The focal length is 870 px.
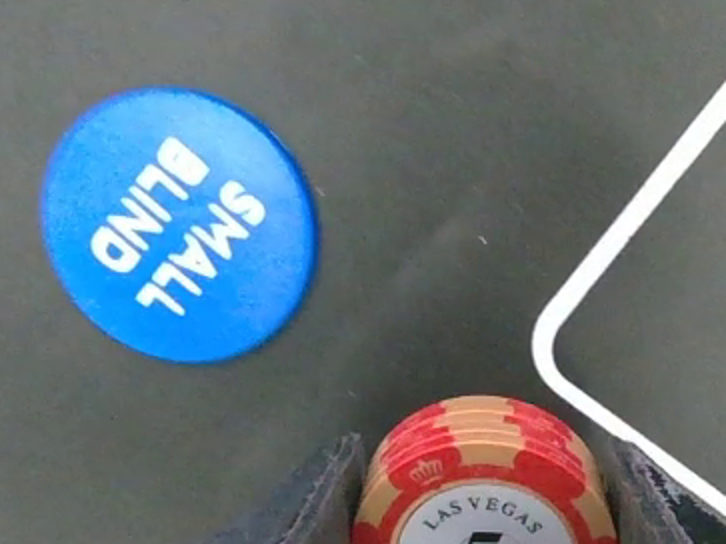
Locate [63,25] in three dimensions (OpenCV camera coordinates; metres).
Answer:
(-0.050, -0.042, 0.162)

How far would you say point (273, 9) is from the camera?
15.4 cm

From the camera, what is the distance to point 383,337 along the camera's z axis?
163mm

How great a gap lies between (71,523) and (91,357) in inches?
1.46

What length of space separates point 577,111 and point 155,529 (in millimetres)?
117

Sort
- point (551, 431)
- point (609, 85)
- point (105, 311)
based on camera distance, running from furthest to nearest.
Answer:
point (105, 311), point (609, 85), point (551, 431)

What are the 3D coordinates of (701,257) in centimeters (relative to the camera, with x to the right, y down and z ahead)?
(6.0, -0.3, 14.8)

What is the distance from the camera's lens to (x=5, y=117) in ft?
0.549

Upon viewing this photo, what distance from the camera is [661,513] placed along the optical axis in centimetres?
10.3

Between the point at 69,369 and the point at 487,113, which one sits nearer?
the point at 487,113

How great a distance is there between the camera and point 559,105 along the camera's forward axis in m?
0.148

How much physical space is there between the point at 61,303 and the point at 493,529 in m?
0.097

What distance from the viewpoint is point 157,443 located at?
6.93 inches

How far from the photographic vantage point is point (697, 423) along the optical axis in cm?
15.4

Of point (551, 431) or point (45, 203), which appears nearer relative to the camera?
point (551, 431)

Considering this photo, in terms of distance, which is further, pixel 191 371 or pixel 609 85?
pixel 191 371

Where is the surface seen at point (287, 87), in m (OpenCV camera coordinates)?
(-0.012, -0.031, 0.156)

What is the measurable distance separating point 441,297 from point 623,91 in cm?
4.8

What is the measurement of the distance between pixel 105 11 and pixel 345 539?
99 millimetres

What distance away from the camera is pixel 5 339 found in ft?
0.581

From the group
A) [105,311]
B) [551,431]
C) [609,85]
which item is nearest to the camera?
[551,431]

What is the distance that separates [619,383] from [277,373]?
64 millimetres

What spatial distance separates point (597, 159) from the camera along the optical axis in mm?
148
